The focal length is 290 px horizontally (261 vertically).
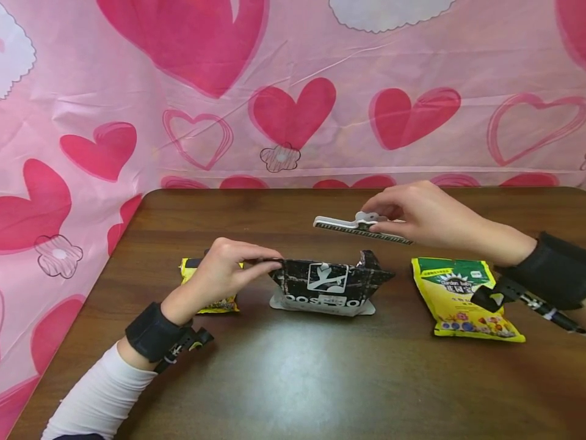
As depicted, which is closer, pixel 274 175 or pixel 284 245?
pixel 284 245

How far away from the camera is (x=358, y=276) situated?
39.5 cm

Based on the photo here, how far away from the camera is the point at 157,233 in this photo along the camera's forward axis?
1.957 feet

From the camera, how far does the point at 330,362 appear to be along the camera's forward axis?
1.409ft

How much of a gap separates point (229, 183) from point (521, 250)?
0.55 m

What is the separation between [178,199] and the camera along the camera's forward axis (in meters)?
0.68

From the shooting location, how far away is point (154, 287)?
20.29 inches

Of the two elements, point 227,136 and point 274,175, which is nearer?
point 227,136

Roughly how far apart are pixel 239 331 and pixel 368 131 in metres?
0.47

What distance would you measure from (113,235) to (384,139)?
1.962 ft

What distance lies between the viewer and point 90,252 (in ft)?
1.58

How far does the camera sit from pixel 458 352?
442 mm

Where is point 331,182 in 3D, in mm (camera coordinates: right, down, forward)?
(89, -99, 706)

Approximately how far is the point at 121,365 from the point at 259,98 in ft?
1.59

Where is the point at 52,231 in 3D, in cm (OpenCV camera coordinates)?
(-37.9, 1.9, 41.1)

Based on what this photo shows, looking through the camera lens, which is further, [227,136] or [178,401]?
[227,136]

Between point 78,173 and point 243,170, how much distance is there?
0.32 m

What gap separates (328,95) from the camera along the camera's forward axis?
516mm

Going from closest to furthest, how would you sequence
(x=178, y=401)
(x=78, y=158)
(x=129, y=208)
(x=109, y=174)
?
(x=178, y=401), (x=78, y=158), (x=109, y=174), (x=129, y=208)

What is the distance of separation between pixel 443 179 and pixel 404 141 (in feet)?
0.49

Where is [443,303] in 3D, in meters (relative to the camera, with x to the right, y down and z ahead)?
(0.232, 0.144, 0.476)

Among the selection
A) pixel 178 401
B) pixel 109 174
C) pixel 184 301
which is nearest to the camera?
pixel 184 301

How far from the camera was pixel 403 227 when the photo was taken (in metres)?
0.36
